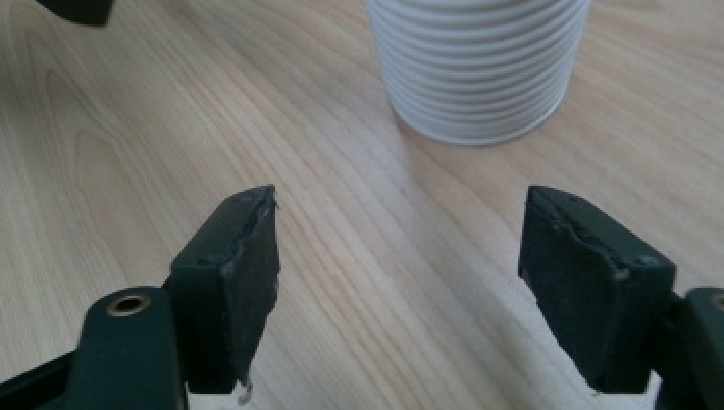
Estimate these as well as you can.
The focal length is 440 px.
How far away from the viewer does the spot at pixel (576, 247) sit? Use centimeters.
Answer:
Maybe 7.7 cm.
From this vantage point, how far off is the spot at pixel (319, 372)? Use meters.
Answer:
Close to 0.144 m.
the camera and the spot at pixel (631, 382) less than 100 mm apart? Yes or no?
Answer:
yes
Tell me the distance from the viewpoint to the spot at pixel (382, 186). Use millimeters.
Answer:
Depth: 167 mm.
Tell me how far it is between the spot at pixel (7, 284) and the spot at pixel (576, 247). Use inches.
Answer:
roughly 8.7 in
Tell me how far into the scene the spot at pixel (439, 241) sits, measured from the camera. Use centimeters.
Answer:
Looks like 15.3 cm.
